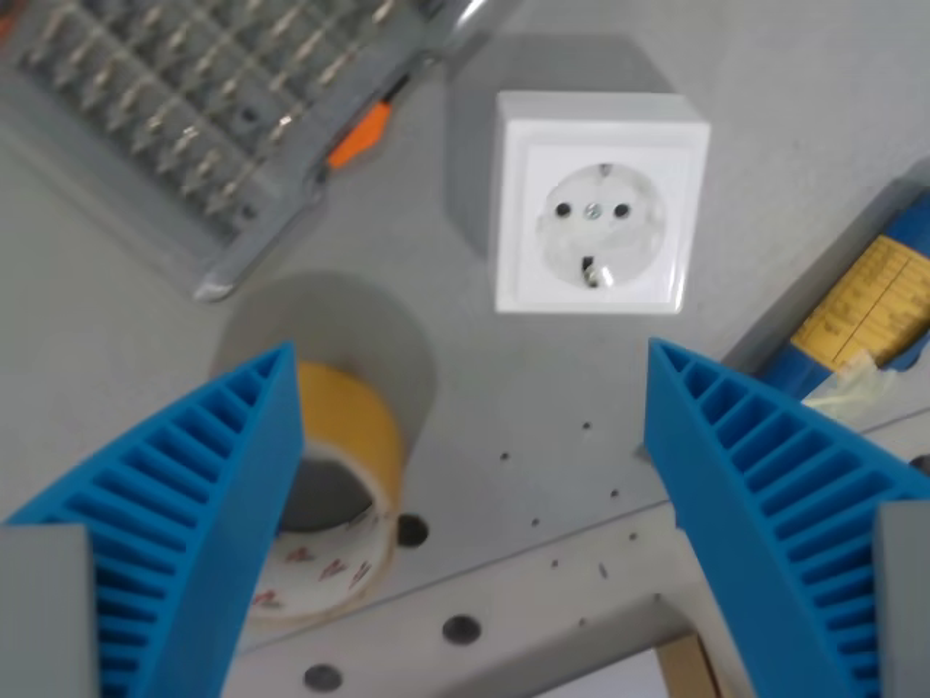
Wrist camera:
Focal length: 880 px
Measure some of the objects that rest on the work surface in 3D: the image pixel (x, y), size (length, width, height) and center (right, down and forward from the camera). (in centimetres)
- white power socket: [595, 195], [6.3, 6.2, 5.0], [3.9, -5.0, 29.2] cm

